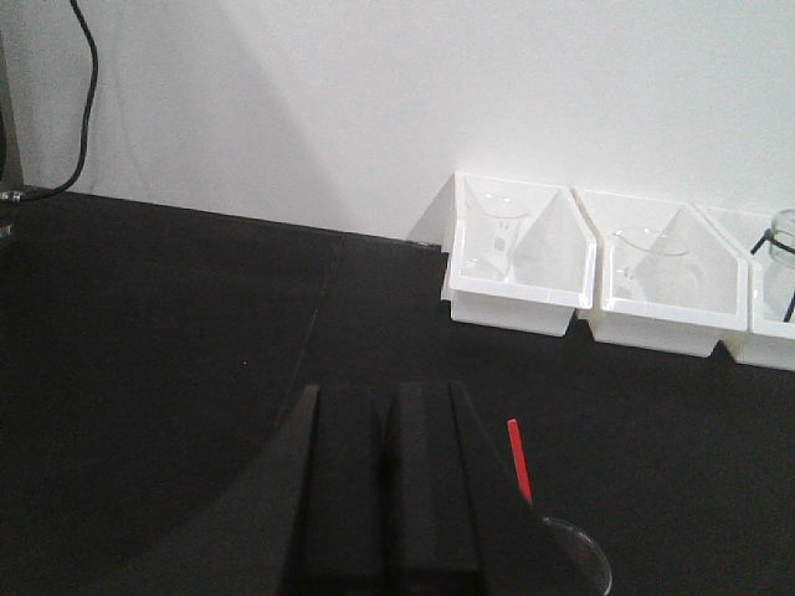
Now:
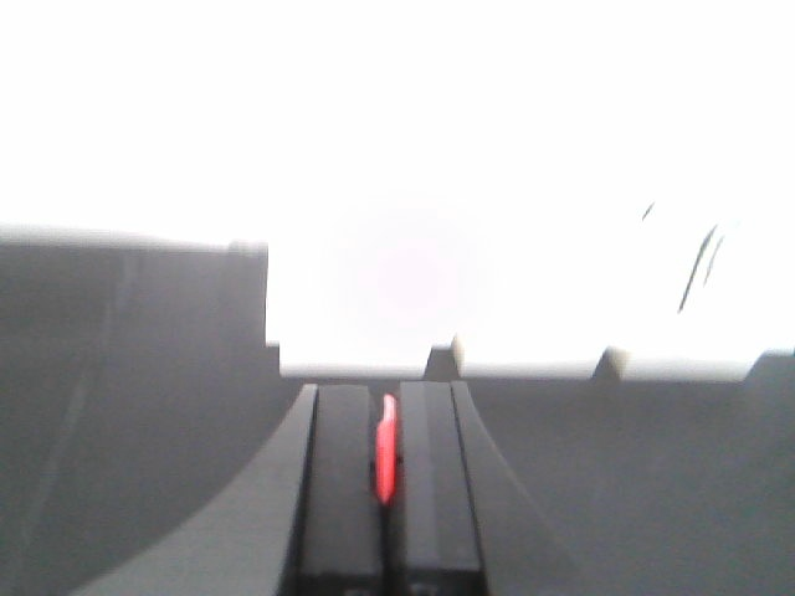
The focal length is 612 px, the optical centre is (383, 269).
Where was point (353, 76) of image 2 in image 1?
[520, 108]
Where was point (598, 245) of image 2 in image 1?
[718, 245]
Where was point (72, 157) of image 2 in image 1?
[306, 160]
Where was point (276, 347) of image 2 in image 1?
[449, 304]
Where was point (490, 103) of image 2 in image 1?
[630, 133]
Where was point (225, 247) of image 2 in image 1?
[403, 237]
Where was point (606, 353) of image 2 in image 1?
[722, 338]
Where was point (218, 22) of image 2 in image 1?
[425, 66]
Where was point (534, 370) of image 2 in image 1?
[658, 341]
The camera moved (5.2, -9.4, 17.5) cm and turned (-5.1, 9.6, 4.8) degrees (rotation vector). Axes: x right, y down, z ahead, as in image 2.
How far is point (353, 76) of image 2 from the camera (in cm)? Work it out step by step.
Same point in image 1: (520, 108)
Lens distortion: small
Corrected for the turn = (520, 108) rotated by (5.1, -9.6, -4.8) degrees = (401, 46)
Shift in x = 401 - 353 = 48 px
Pixels from centre = 401 - 383 = 18 px
Depth = (focal length * move right - pixels from centre * move ahead) / shift = (612 * 5.2 - 18 * 17.5) / 48 = (3182.4 - 315) / 48 = 2867.4 / 48 = 59.7 cm
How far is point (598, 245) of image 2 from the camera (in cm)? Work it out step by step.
Same point in image 1: (718, 245)
Lens distortion: small
Corrected for the turn = (718, 245) rotated by (5.1, -9.6, -4.8) degrees = (592, 172)
Shift in y = 172 - 245 = -73 px
Pixels from centre = 172 - 269 = -97 px
Depth = (focal length * move down - pixels from centre * move ahead) / shift = (612 * (-9.4) - (-97) * 17.5) / (-73) = (-5752.8 - (-1697.5)) / (-73) = -4055.3 / (-73) = 55.6 cm
